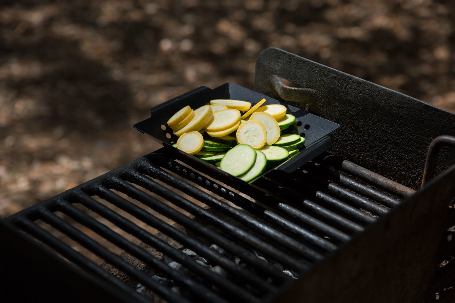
Q1. How far away from the viewer does the metal grate bar at (243, 205) sit in cm? No need to be exact. Spell it out.
A1. ninety-six centimetres

Q2. How far away from the viewer does the handle of grill basket at (306, 155) sit in cm? No need to be exact. Spell it out.
A2. one hundred centimetres

Q3. How far away from the viewer does the rusty metal handle at (292, 91) sit in cm? No need to be exact. Spell it out.
A3. one hundred thirteen centimetres

Q4. How far away from the viewer does the sliced vegetable at (233, 103) sit in cm? No need to be exact. Spell it out.
A4. one hundred twelve centimetres

Q5. How far away from the viewer does the point at (234, 155) sit in cm? No need to be exact. Spell it out.
A5. ninety-nine centimetres

Q6. How far away from the viewer does the point at (354, 133) sit in cm? No need to be exact. Spell it out.
A6. one hundred nine centimetres

